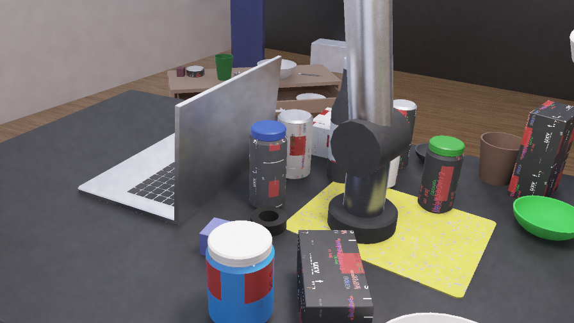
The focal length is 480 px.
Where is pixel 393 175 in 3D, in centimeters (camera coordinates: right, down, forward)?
(19.4, 2.5, 87.6)

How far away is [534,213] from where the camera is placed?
32.23 inches

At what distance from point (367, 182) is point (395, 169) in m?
0.183

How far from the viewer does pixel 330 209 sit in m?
0.762

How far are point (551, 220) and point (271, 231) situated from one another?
47.4 cm

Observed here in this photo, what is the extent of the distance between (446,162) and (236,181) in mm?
378

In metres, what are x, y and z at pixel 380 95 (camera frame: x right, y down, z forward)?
(0.129, -0.090, 0.659)

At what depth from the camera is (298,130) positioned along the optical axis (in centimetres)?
86.6

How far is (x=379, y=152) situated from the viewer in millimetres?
657

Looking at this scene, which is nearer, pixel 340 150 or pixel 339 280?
pixel 339 280

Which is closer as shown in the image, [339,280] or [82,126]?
[339,280]

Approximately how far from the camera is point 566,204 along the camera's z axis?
801mm

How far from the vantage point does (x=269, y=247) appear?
54.6cm

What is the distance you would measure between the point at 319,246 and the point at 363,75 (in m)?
0.236

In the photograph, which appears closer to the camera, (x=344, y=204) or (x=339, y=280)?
(x=339, y=280)

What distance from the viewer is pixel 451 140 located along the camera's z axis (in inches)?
31.19

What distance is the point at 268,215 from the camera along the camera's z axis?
783 millimetres
